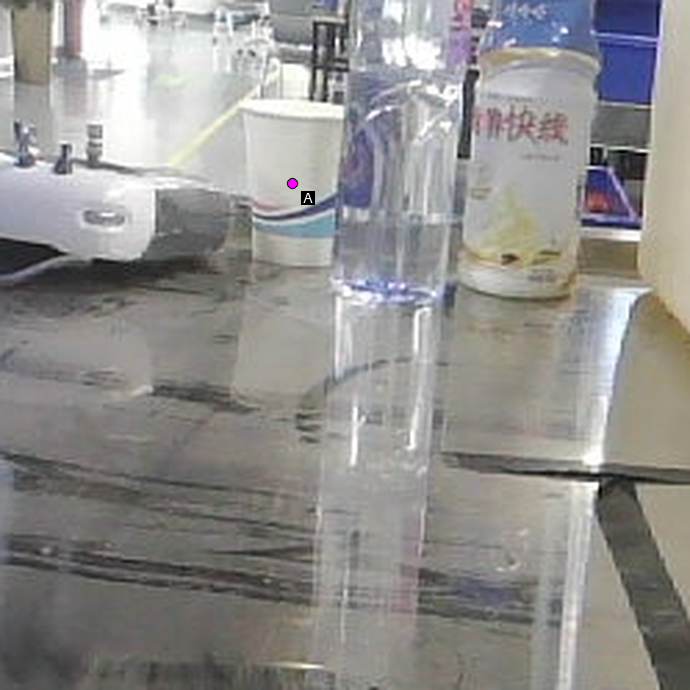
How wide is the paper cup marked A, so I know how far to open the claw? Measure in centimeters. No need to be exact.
approx. 5 cm
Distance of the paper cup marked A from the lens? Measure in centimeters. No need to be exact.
approx. 72 cm
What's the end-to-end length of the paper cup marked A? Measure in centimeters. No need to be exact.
approx. 9 cm
